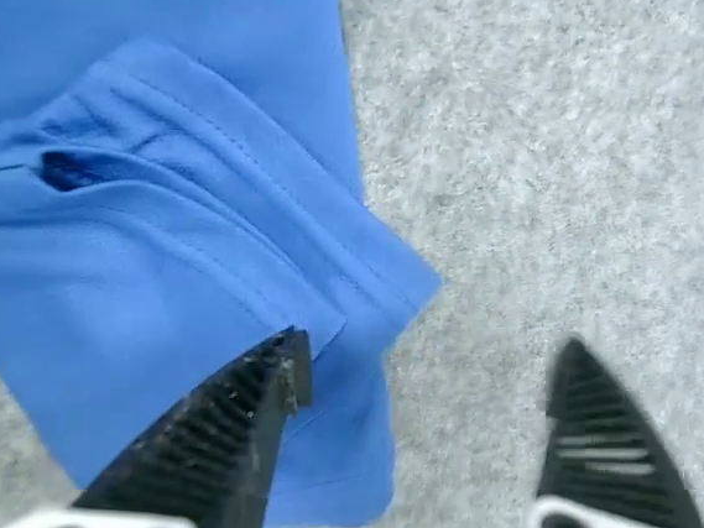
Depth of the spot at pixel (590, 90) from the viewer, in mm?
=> 178 millimetres
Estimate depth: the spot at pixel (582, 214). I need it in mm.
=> 195 millimetres
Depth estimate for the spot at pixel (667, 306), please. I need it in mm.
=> 219 millimetres
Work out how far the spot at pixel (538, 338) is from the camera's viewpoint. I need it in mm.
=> 213 millimetres
